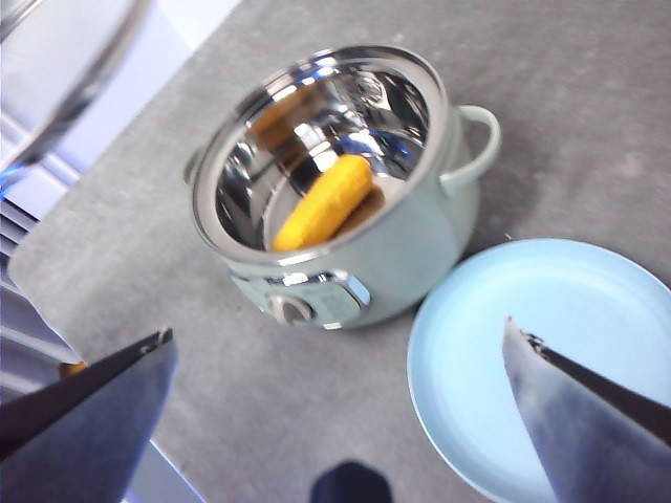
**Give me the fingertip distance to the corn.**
30.2 cm

